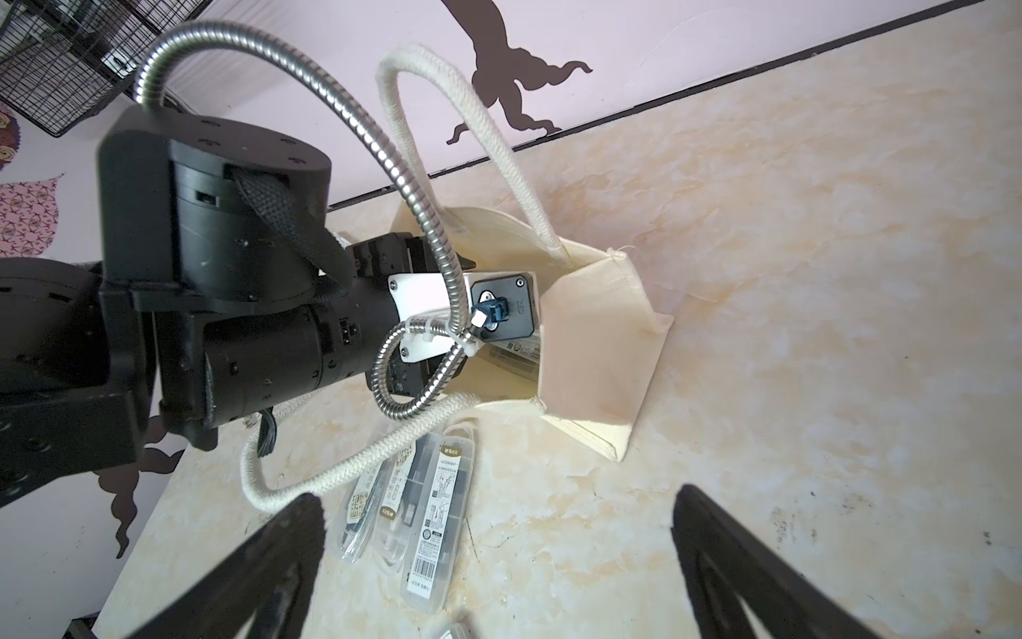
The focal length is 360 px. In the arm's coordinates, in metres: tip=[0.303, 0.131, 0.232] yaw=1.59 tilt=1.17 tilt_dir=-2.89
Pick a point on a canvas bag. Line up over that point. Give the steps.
Canvas bag: at (587, 283)
Where the gripper would land: (647, 565)
Error right in the image ~ 0.018 m, ignoring height (the point only appears left of the landing spot because of the viewpoint)
Error up in the image ~ 0.131 m
Image right, in the arm's axes = (cos(yaw), sin(yaw)) = (cos(1.59), sin(1.59)) = (-0.019, 1.000)
Image up, in the arm's axes = (-sin(yaw), cos(yaw)) = (-1.000, -0.019)
Move = error right * image right + error up * image up = 0.018 * (-0.019, 1.000) + 0.131 * (-1.000, -0.019) = (-0.131, 0.016) m
New position = tip + move = (0.303, 0.131) + (-0.131, 0.016) = (0.172, 0.147) m
Distance to move = sqrt((-0.131)**2 + 0.016**2) = 0.132 m
Lined up already (within 0.02 m)? 0.132 >= 0.02, so no
